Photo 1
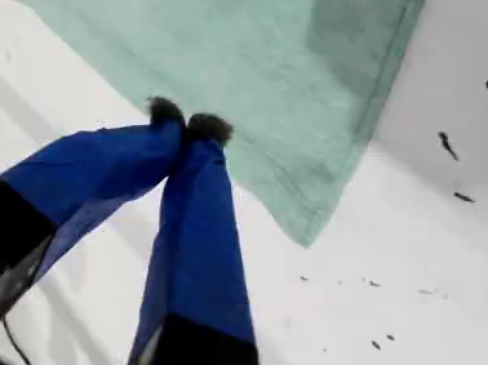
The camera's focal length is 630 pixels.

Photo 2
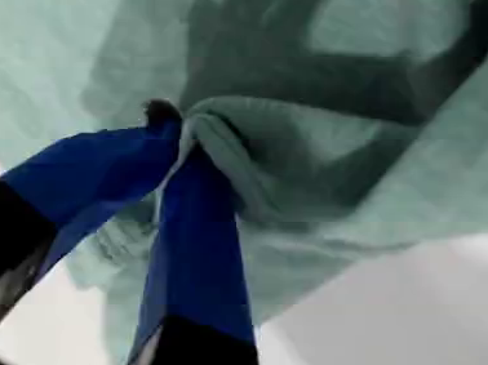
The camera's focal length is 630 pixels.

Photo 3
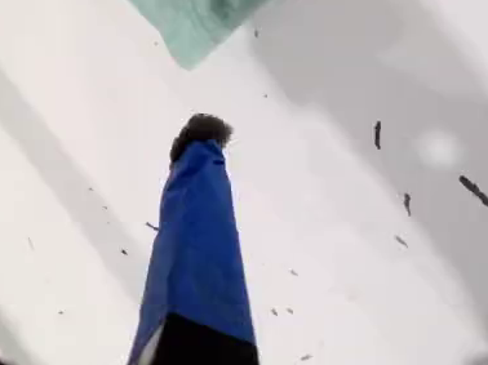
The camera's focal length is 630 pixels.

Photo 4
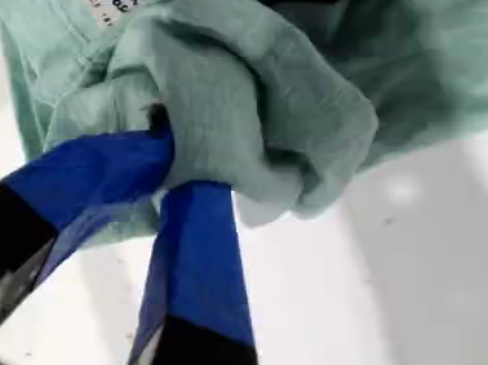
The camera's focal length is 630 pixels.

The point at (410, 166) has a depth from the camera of 10 in.
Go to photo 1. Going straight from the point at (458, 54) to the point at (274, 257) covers 5 in.
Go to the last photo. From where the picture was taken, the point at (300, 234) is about 11 in away.
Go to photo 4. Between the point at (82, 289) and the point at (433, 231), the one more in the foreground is the point at (433, 231).
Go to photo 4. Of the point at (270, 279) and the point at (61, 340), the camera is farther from the point at (61, 340).
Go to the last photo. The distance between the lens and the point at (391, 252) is 11 in.
